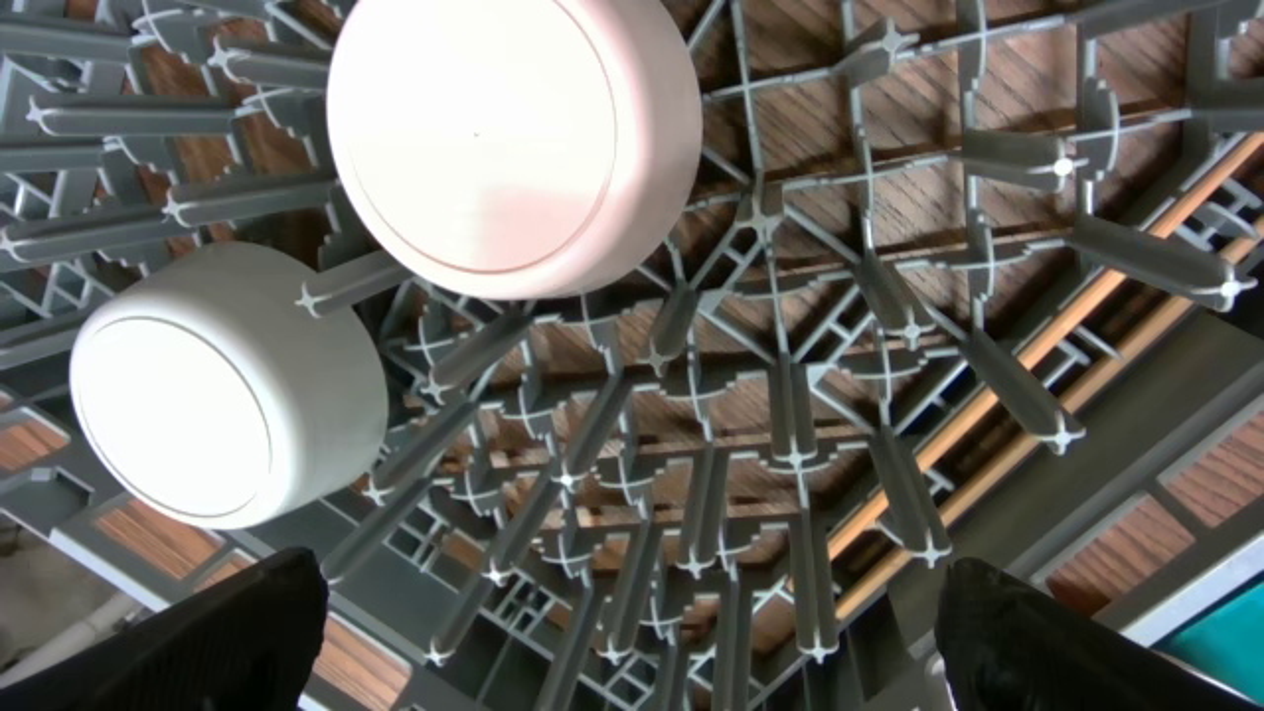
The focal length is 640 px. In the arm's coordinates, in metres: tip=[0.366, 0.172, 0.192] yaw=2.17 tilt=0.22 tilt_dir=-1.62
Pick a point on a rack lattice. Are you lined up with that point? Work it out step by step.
Rack lattice: at (790, 496)
Spot straight below the gripper: (708, 304)
Error right in the picture ≈ 0.041 m
Error up in the picture ≈ -0.089 m
Picture right, in the arm's axes = (cos(yaw), sin(yaw)) = (cos(2.17), sin(2.17)) = (-0.564, 0.826)
Picture up, in the arm's axes = (-sin(yaw), cos(yaw)) = (-0.826, -0.564)
Move = error right × picture right + error up × picture up = 0.041 × (-0.564, 0.826) + (-0.089) × (-0.826, -0.564) = (0.050, 0.084) m
Goal = tip + move = (0.366, 0.172) + (0.050, 0.084) = (0.416, 0.256) m
Distance to move = √(0.050² + 0.084²) = 0.098 m
Lined up (within 0.02 m)? 0.098 ≥ 0.02, so no
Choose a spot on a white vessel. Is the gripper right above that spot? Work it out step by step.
White vessel: at (230, 407)
Spot straight below the gripper: (708, 304)
Error right in the picture ≈ -0.161 m
Error up in the picture ≈ -0.028 m
Picture right, in the arm's axes = (cos(yaw), sin(yaw)) = (cos(2.17), sin(2.17)) = (-0.564, 0.826)
Picture up, in the arm's axes = (-sin(yaw), cos(yaw)) = (-0.826, -0.564)
Move = error right × picture right + error up × picture up = -0.161 × (-0.564, 0.826) + (-0.028) × (-0.826, -0.564) = (0.114, -0.117) m
Goal = tip + move = (0.366, 0.172) + (0.114, -0.117) = (0.480, 0.055) m
Distance to move = √(0.114² + (-0.117)²) = 0.163 m
Lined up (within 0.02 m)? 0.163 ≥ 0.02, so no
